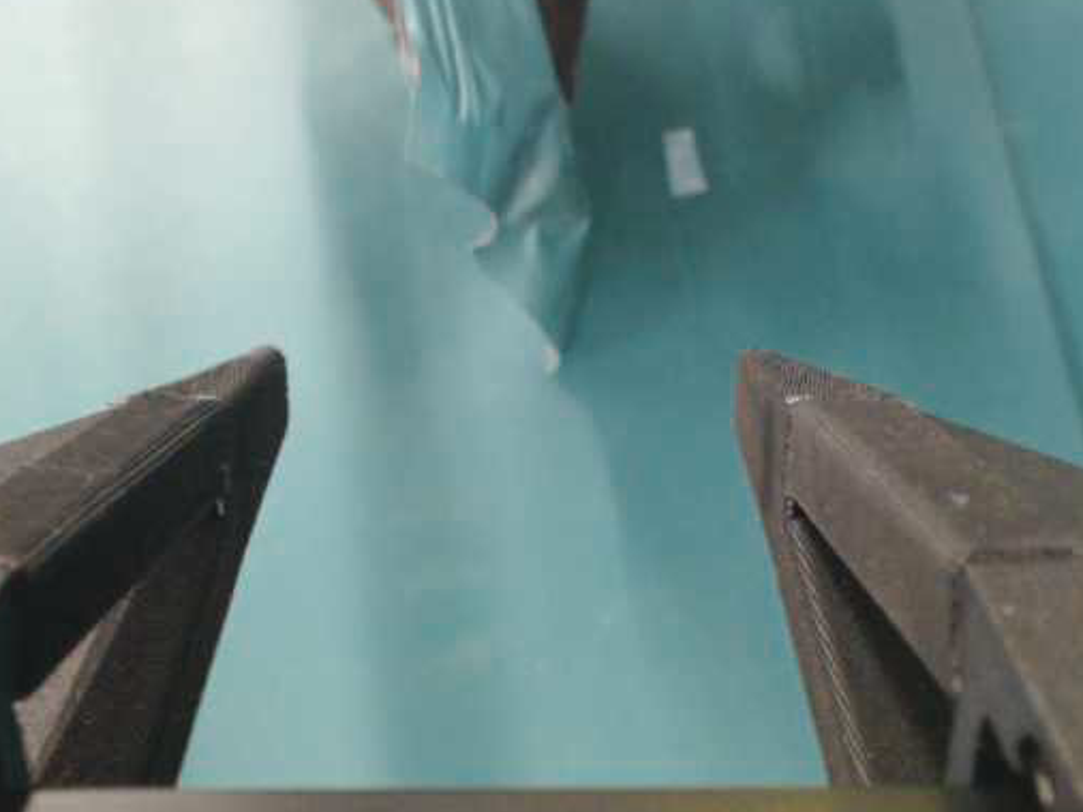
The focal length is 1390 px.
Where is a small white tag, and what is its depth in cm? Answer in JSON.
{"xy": [685, 161], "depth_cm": 37.9}
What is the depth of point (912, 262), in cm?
36.9
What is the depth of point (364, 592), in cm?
35.2
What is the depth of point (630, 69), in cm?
38.7
